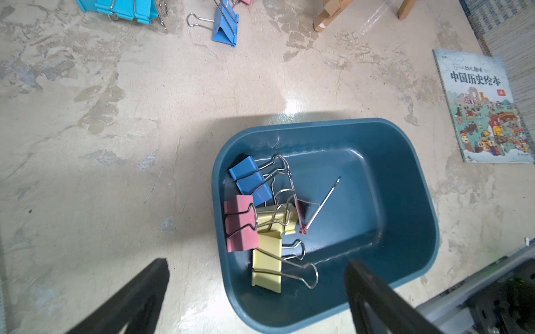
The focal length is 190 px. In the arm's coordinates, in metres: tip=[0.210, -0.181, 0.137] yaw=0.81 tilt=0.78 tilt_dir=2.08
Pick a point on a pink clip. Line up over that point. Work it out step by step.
Pink clip: at (238, 208)
Where the gripper would land: (232, 243)
Gap right in the image ≈ 0.004 m
Gap up in the image ≈ 0.032 m
Image right, in the arm's axes = (cos(yaw), sin(yaw)) = (cos(0.81), sin(0.81)) = (0.689, 0.724)
Image up, in the arm's axes = (-sin(yaw), cos(yaw)) = (-0.724, 0.689)
Move = gap right × image right + gap up × image up = 0.004 × (0.689, 0.724) + 0.032 × (-0.724, 0.689) = (-0.020, 0.025) m
Goal = tip + move = (0.210, -0.181) + (-0.020, 0.025) = (0.190, -0.156) m
Length of the move = √((-0.020)² + 0.025²) = 0.032 m
Already lined up (within 0.02 m)? 0.032 ≥ 0.02, so no
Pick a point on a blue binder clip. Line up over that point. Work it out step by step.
Blue binder clip: at (225, 27)
Where the gripper would land: (232, 243)
Gap right in the image ≈ -0.017 m
Gap up in the image ≈ 0.249 m
Image right, in the arm's axes = (cos(yaw), sin(yaw)) = (cos(0.81), sin(0.81)) = (0.689, 0.724)
Image up, in the arm's axes = (-sin(yaw), cos(yaw)) = (-0.724, 0.689)
Move = gap right × image right + gap up × image up = -0.017 × (0.689, 0.724) + 0.249 × (-0.724, 0.689) = (-0.192, 0.159) m
Goal = tip + move = (0.210, -0.181) + (-0.192, 0.159) = (0.018, -0.022) m
Length of the move = √((-0.192)² + 0.159²) = 0.249 m
Already lined up (within 0.02 m)? 0.249 ≥ 0.02, so no
